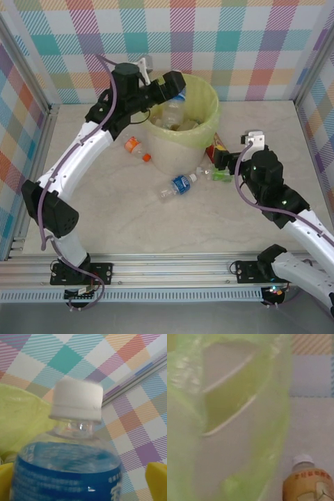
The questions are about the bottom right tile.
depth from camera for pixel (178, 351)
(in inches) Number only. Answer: 6.1
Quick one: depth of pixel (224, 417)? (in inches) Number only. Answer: 8.2
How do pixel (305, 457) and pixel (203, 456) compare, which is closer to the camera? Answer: pixel (203, 456)
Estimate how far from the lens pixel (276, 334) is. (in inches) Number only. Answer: 8.3
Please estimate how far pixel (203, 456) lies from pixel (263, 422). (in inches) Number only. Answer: 2.1
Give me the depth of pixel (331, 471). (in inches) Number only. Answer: 18.7
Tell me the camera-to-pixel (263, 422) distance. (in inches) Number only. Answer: 9.3
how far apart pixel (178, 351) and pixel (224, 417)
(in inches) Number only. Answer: 2.5
